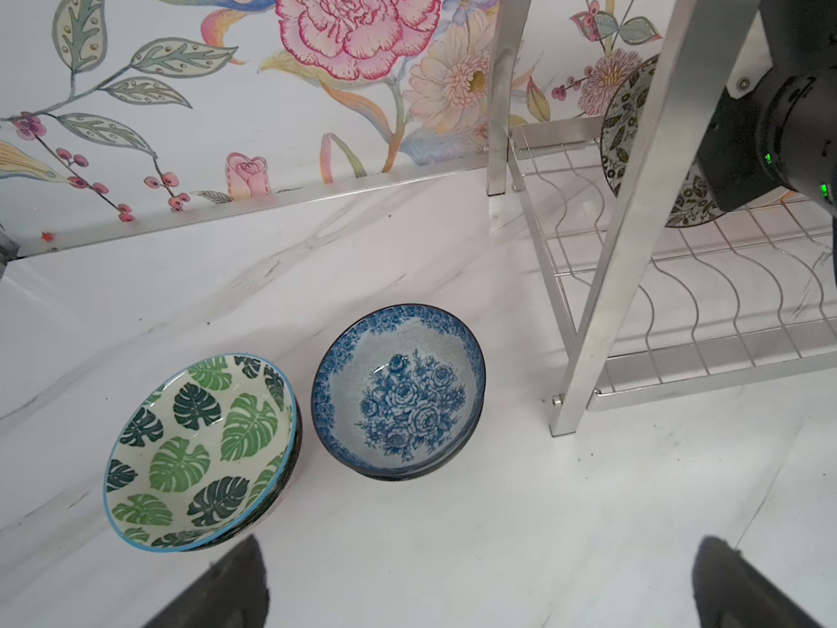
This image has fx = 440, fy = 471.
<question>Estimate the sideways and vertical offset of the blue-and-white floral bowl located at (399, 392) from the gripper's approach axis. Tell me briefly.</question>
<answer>Move 6.3 centimeters left and 11.2 centimeters down.</answer>
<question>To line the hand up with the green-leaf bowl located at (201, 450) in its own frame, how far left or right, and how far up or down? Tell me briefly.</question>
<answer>It's 20.5 centimeters left and 13.9 centimeters down.</answer>
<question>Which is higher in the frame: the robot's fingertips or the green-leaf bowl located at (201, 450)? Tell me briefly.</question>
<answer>In the frame, the green-leaf bowl located at (201, 450) appears higher than the robot's fingertips.</answer>
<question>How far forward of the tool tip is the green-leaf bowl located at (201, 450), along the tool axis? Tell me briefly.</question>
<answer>The green-leaf bowl located at (201, 450) is 18.2 centimeters ahead.</answer>
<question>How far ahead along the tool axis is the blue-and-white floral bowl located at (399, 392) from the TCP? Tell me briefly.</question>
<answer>21.2 centimeters ahead.</answer>
